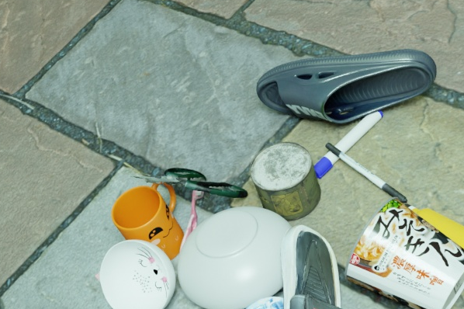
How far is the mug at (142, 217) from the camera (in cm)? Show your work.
Edges: (169, 184), (169, 258)
Real span parallel to the image plane ≈ 10.9 cm
Span in pixels = 258 − 184 = 74 px
Focal length ≈ 710 px
Depth = focal length × real span / span in pixels = 710 × 10.9 / 74 = 104.6 cm
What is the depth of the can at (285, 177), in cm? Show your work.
Edges: (289, 142), (289, 221)
Real span parallel to the image plane ≈ 11.4 cm
Span in pixels = 221 − 142 = 79 px
Depth = focal length × real span / span in pixels = 710 × 11.4 / 79 = 102.5 cm
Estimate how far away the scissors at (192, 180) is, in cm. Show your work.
Edges: (138, 176), (246, 197)
Real span parallel to the image plane ≈ 15.9 cm
Span in pixels = √((246 − 138)² + (197 − 176)²) = 110 px
Depth = focal length × real span / span in pixels = 710 × 15.9 / 110 = 102.6 cm
